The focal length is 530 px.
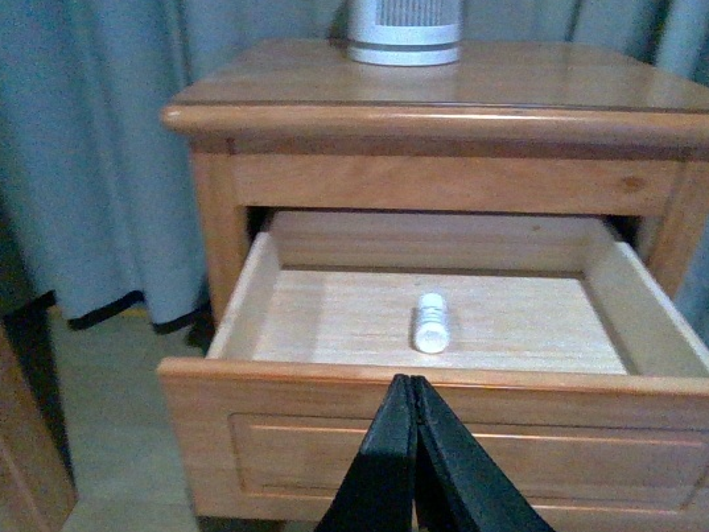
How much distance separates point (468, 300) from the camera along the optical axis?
0.52 metres

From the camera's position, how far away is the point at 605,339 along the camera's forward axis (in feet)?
1.55

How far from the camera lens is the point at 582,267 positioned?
55.7 cm

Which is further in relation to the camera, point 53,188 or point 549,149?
point 53,188

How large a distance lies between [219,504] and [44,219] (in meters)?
0.60

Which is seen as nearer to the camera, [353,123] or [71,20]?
[353,123]

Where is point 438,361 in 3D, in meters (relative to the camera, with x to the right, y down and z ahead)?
(0.073, 0.082, 0.453)

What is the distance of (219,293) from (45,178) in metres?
0.42

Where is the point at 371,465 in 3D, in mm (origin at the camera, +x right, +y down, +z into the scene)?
(2, 28, 73)

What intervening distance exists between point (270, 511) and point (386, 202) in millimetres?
264

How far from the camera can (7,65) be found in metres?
0.67

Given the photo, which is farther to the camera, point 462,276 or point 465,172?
point 462,276

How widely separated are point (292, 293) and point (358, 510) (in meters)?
0.47

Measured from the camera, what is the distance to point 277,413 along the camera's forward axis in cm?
31.1

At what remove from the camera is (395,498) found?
67 mm

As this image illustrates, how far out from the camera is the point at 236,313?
15.87 inches

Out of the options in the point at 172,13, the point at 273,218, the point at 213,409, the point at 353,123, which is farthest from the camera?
the point at 172,13

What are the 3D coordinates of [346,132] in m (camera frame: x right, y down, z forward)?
(-0.006, -0.106, 0.425)

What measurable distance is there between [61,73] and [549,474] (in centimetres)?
77.4

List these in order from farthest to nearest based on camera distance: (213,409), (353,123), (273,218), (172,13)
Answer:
(172,13) > (273,218) > (353,123) > (213,409)

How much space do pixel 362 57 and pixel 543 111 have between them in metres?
0.24

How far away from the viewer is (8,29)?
25.95 inches

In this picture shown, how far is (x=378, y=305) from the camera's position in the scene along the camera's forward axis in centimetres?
51.7
